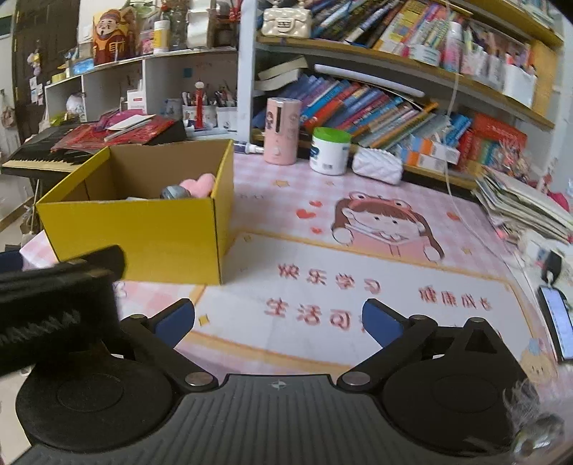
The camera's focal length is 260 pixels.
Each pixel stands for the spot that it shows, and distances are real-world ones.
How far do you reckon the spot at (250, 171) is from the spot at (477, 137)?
70.1 cm
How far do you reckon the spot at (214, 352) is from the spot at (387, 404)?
23.1 cm
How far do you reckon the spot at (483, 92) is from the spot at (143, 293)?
85.8 cm
